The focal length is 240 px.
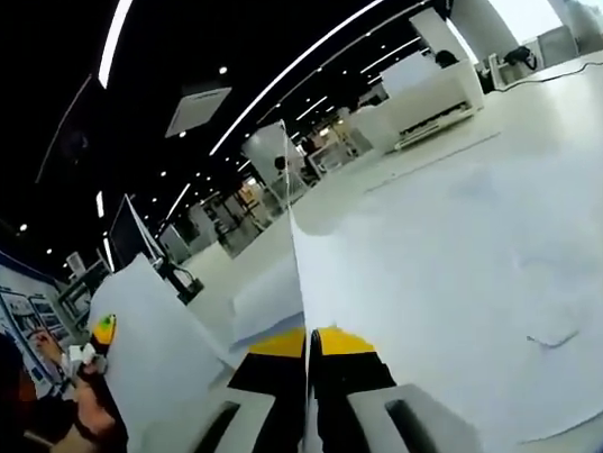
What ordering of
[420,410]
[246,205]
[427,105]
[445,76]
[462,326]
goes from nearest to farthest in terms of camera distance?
[420,410] → [462,326] → [445,76] → [427,105] → [246,205]

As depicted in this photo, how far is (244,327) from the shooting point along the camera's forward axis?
26.0 cm

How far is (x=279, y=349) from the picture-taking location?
8.9 centimetres

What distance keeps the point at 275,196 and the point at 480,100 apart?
2999 millimetres

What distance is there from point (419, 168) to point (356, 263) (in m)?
0.25

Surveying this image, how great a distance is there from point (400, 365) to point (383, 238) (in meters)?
0.16

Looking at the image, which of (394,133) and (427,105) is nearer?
(427,105)

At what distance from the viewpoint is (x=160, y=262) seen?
2.042 feet

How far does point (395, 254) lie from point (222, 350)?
0.21 m

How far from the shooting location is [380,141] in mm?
669

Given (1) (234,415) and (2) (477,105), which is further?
(2) (477,105)

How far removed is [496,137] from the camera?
0.849 feet

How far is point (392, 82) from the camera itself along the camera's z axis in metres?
0.76

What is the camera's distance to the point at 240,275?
0.48m

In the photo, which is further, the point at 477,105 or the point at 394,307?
the point at 477,105

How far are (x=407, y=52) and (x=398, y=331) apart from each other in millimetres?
6178

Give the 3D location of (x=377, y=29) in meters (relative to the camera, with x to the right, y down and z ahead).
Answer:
(1.646, -4.371, 3.692)

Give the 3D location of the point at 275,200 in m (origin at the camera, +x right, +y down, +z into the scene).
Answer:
(-0.369, -0.368, 3.355)

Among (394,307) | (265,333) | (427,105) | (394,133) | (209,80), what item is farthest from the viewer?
(209,80)

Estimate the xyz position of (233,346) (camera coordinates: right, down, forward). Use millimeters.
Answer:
(-77, 133, 231)

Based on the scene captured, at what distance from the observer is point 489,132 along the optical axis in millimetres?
297

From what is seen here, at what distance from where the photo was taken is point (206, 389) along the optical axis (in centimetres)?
17.8
